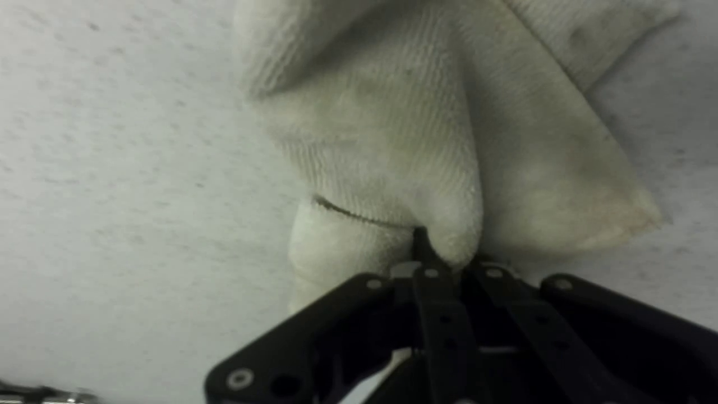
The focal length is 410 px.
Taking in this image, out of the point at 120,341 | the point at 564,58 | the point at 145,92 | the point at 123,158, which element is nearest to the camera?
the point at 564,58

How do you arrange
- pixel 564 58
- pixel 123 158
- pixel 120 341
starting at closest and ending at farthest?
pixel 564 58 < pixel 123 158 < pixel 120 341

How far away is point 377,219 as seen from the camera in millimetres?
161

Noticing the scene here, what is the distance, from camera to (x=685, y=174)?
14.9 centimetres

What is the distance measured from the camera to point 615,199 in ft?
0.54

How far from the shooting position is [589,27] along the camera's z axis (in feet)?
0.41

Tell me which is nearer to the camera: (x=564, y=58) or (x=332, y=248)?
(x=564, y=58)

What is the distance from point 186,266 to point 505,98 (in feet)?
0.57

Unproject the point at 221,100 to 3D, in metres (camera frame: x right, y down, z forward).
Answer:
(-0.051, -0.038, 0.151)

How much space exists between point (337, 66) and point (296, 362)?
3.58 inches

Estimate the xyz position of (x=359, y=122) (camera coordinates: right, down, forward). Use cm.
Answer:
(0.0, -2.8, 14.0)

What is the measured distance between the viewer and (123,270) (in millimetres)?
224

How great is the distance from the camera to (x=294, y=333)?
0.10 metres

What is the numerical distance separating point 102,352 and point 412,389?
0.29 meters

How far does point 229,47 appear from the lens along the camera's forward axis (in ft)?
0.45

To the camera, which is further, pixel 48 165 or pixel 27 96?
pixel 48 165

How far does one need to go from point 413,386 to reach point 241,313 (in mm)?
176

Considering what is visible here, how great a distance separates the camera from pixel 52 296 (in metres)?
0.25

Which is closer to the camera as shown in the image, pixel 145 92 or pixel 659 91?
pixel 659 91

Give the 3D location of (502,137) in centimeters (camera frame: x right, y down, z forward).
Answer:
(5.2, -2.4, 15.1)

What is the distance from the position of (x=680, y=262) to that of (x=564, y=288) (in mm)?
99

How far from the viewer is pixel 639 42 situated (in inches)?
4.85

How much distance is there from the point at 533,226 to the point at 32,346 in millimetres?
342
